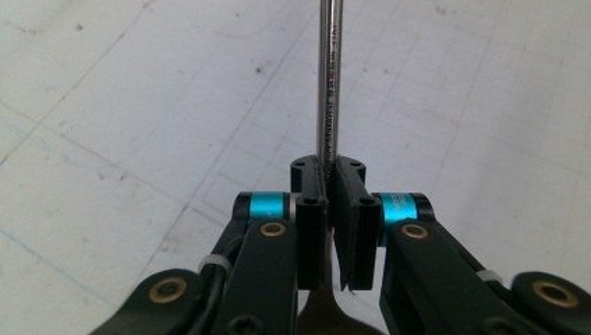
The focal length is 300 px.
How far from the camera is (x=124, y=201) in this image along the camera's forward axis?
0.181m

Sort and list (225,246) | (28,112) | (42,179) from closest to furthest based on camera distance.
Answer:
(225,246), (42,179), (28,112)

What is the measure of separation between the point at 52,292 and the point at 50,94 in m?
0.138

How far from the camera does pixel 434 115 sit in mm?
195

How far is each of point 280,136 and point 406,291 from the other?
0.142 metres

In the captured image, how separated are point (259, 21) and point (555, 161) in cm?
21.9

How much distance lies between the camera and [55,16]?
0.244 metres

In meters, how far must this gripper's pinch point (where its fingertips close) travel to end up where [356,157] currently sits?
0.080

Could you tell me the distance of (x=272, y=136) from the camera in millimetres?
194

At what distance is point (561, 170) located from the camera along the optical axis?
0.582 ft

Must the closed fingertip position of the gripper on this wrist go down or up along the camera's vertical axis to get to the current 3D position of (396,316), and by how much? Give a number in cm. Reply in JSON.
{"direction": "down", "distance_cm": 2.7}

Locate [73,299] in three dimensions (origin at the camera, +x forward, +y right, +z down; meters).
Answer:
(0.160, -0.118, 0.071)

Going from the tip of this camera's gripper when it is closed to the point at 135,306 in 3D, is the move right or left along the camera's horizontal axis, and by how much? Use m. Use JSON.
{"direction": "left", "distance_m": 0.037}

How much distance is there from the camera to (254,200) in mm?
84

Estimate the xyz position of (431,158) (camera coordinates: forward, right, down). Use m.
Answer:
(0.184, 0.084, -0.005)

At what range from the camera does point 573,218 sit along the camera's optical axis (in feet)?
0.547

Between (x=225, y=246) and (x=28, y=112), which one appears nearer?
(x=225, y=246)

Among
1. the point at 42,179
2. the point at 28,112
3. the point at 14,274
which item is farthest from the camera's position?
the point at 28,112

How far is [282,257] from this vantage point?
6.0 centimetres

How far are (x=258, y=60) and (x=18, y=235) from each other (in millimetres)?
183

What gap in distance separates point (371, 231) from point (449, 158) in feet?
0.427

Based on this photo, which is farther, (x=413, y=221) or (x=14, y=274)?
(x=14, y=274)

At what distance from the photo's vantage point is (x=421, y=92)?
0.202 metres

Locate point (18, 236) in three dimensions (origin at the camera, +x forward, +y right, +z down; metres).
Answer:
(0.174, -0.160, 0.041)

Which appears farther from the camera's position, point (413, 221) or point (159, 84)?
point (159, 84)

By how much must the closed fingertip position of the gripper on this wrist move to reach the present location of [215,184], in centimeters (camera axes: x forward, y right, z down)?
(7.1, -5.9, 0.4)

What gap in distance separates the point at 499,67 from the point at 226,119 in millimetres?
191
